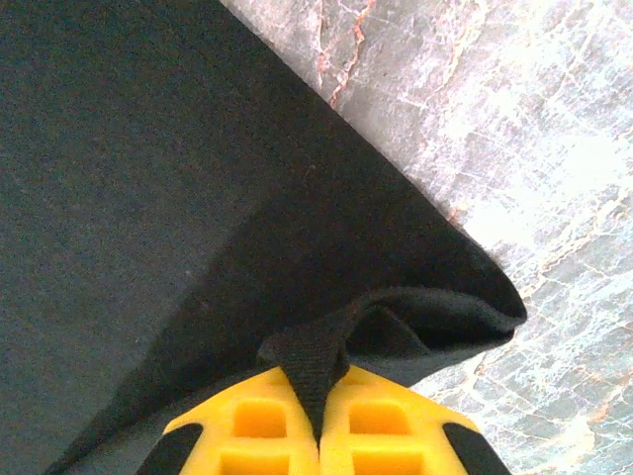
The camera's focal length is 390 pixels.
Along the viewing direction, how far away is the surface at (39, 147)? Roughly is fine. Close to 13 cm.
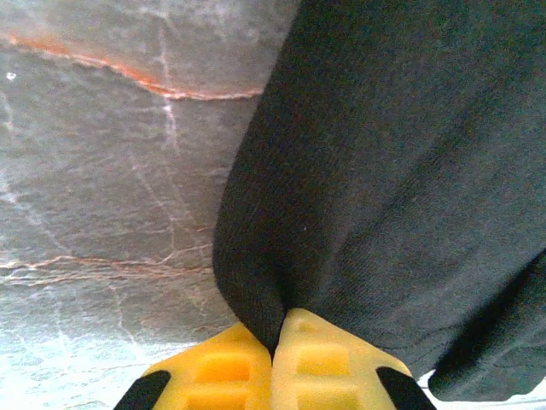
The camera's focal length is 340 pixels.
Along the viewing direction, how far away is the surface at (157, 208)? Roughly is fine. Close to 6 cm.
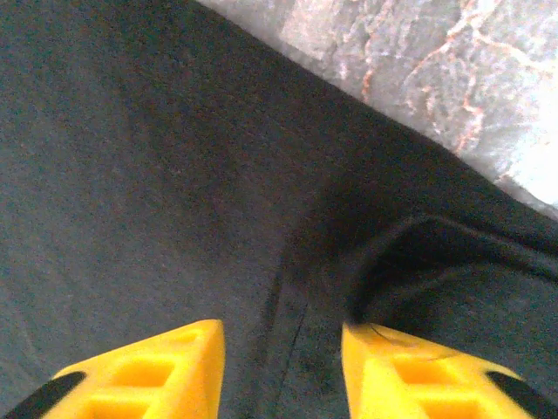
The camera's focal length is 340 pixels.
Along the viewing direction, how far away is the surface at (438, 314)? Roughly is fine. Close to 9 cm.
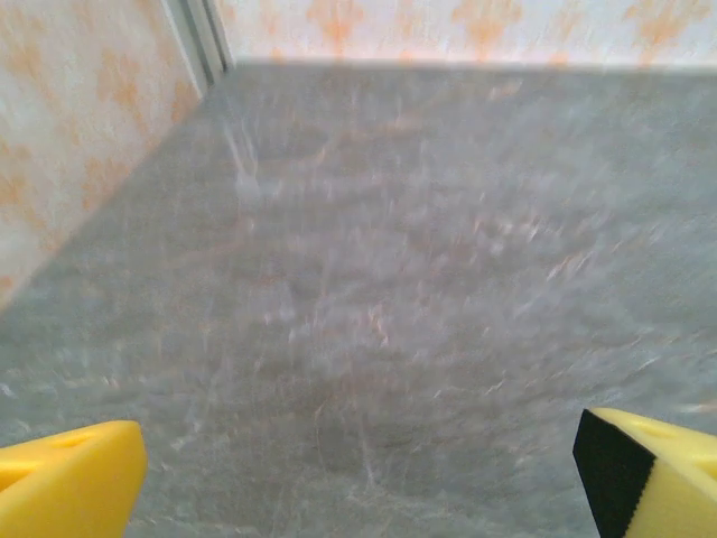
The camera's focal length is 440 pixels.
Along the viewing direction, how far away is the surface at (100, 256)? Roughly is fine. Close to 28 cm.
